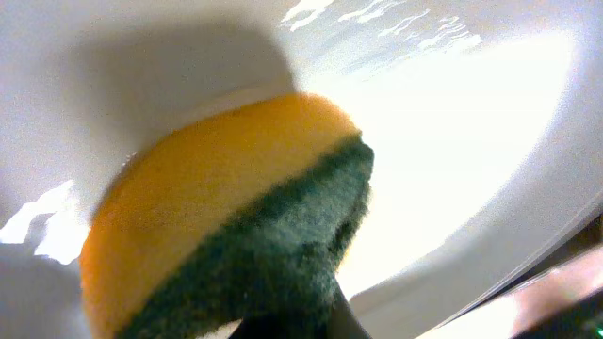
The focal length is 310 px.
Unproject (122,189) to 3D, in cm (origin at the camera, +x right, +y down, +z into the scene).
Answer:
(-4.2, 0.5, 7.2)

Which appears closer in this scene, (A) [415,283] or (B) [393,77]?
(B) [393,77]

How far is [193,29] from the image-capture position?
6.0cm

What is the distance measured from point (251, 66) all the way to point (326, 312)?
56 millimetres

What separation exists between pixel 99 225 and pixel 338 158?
0.060m

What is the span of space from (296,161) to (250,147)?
0.037 feet

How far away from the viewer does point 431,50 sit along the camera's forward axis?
75mm

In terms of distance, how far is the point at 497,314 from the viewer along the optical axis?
0.250 meters

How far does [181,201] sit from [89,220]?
0.025 meters

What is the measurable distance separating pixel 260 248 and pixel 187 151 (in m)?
0.028

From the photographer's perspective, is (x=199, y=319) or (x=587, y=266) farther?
(x=587, y=266)

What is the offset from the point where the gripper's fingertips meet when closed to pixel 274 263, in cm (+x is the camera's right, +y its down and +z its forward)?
(-0.5, -1.4, -2.9)

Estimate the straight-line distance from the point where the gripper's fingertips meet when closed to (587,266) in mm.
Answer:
307

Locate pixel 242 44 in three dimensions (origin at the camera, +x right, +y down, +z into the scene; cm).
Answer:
(-1.3, -2.7, 6.6)

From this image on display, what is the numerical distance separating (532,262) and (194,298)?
19.4 centimetres

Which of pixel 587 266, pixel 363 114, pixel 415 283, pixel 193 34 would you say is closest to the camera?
pixel 193 34

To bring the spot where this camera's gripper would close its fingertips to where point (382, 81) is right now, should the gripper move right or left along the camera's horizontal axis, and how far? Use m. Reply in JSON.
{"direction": "right", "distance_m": 0.022}

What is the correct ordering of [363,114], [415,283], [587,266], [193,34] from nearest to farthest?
[193,34], [363,114], [415,283], [587,266]

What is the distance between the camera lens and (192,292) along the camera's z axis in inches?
2.59

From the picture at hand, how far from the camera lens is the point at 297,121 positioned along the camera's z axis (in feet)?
0.250

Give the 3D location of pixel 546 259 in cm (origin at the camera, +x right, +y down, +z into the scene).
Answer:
(14.4, 5.2, 17.8)

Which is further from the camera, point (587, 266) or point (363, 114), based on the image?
point (587, 266)

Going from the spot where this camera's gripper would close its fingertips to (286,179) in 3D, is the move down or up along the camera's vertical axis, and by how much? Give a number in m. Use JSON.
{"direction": "up", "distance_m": 0.032}

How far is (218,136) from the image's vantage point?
2.88 inches

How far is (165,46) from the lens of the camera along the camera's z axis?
0.060 metres

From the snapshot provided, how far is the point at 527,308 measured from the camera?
0.279 metres

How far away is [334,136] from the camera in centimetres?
7.9
